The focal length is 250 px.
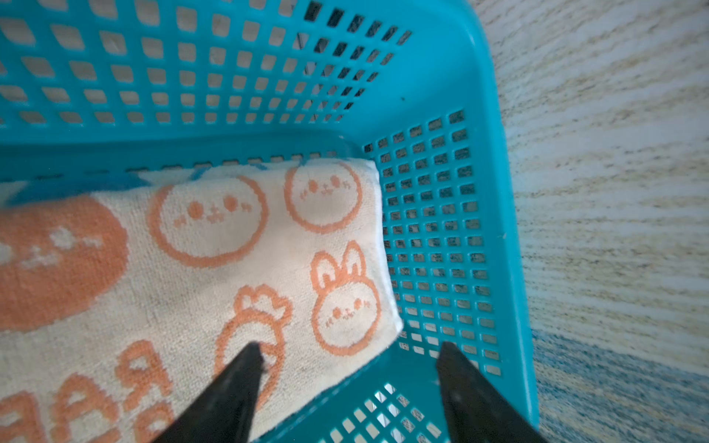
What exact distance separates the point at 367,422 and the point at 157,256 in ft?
0.557

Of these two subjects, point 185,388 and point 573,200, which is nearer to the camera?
point 185,388

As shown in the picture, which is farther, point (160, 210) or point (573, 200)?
point (573, 200)

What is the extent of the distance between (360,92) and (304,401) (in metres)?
0.177

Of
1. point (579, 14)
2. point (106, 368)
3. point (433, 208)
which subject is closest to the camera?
point (106, 368)

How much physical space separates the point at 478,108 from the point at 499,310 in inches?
4.60

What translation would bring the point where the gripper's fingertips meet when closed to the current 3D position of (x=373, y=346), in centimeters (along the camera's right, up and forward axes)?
(1.7, -2.9, 7.2)

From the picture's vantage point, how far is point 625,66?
4.29 inches

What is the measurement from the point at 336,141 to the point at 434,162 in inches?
3.04

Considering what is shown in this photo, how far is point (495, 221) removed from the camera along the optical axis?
0.150 meters

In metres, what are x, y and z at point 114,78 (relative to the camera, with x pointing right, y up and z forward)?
(-0.090, 0.050, 0.095)

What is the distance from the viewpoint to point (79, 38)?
3.08 inches

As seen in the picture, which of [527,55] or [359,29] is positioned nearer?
[359,29]

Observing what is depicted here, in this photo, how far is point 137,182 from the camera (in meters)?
0.116

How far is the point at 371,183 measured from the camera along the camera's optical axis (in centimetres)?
17.0

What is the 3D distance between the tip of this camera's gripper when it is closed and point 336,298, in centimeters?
5.9

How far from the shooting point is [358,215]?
0.536ft

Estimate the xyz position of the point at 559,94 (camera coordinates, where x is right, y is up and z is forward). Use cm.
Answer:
(10.8, 6.0, 12.9)

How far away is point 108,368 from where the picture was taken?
0.314 ft

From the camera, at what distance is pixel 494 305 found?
0.524ft

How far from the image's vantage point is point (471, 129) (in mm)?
149

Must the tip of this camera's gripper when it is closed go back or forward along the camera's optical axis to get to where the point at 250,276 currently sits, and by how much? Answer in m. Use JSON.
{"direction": "forward", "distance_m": 0.032}

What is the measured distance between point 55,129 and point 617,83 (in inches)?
9.70

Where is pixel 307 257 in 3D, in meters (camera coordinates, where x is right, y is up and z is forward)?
(-0.025, -0.021, 0.144)

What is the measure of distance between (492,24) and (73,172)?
0.758ft

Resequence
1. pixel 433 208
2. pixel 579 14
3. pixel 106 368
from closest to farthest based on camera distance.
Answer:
pixel 106 368 < pixel 579 14 < pixel 433 208

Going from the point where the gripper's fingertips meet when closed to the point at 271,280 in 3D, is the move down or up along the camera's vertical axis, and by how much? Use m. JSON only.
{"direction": "up", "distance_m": 0.020}
